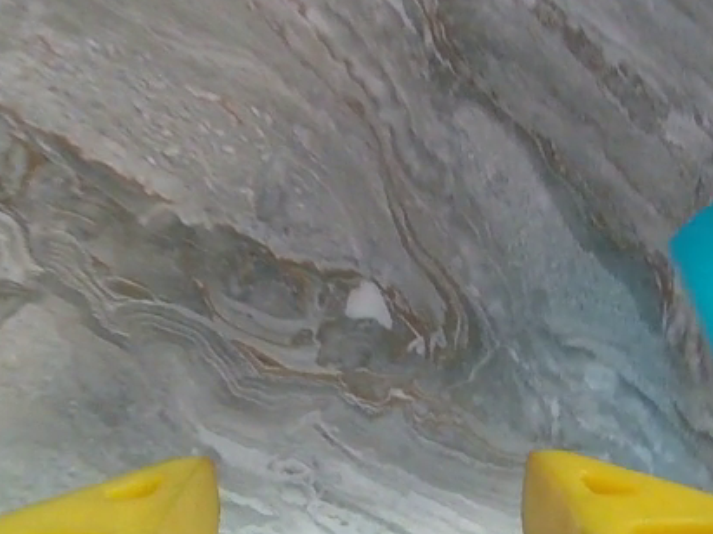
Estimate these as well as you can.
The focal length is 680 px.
The spot at pixel x=495, y=529 appears at a camera distance of 277 millimeters.
Of the spot at pixel x=174, y=215 and the spot at pixel x=699, y=368, nearest the camera position is the spot at pixel x=174, y=215.
Between the spot at pixel x=432, y=370 and the spot at pixel x=193, y=484, the one lying at greater depth is the spot at pixel x=432, y=370.
The spot at pixel x=699, y=368 and the spot at pixel x=193, y=484 are 363 millimeters apart.
